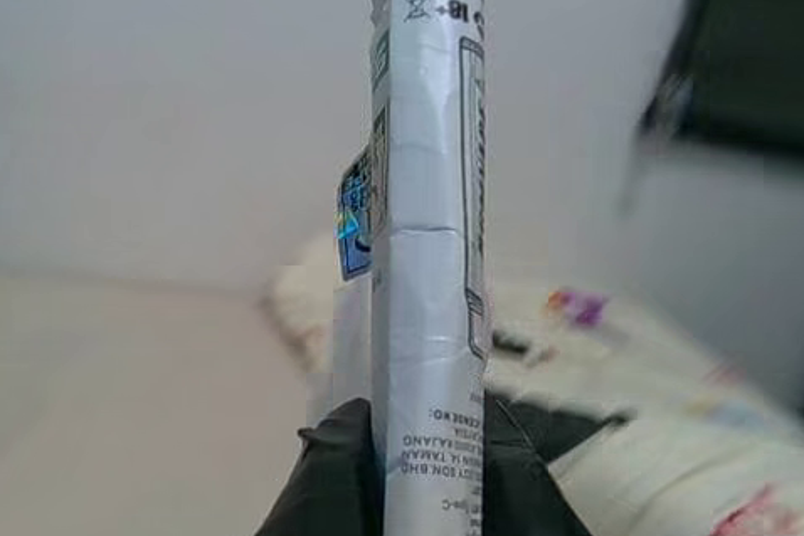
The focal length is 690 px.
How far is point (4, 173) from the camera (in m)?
0.85
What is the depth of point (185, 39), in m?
0.85
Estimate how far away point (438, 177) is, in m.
0.09
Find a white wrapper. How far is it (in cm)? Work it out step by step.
Pixel: (428, 143)
Endpoints: (373, 346), (489, 345)
Apparent size = √((489 − 373)² + (346 − 345)²) = 116 px
Actual size ≈ 1.4 cm
Distance from the camera = focal length × actual size / apparent size = 690 × 1.4 / 116 = 8.3 cm
